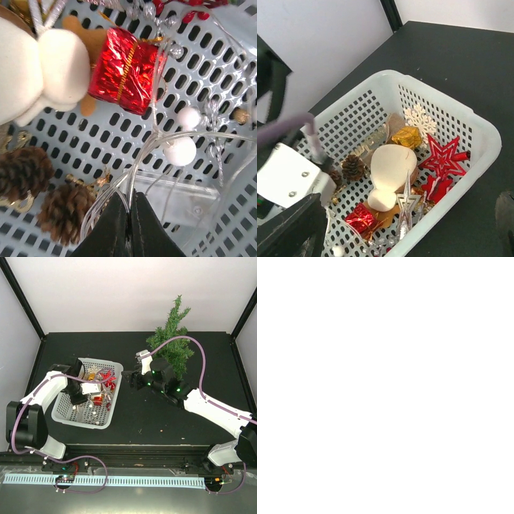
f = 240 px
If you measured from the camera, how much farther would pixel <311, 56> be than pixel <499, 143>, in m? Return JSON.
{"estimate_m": 0.381}
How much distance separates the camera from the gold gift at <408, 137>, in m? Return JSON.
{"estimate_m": 0.390}
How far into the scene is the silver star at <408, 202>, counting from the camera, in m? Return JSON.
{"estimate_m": 0.324}
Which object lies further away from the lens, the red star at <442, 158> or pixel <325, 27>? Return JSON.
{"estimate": "pixel <325, 27>"}
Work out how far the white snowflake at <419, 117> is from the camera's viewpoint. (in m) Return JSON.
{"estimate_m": 0.395}
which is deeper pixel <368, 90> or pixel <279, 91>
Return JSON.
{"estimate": "pixel <368, 90>"}
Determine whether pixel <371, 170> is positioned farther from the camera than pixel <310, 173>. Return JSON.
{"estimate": true}
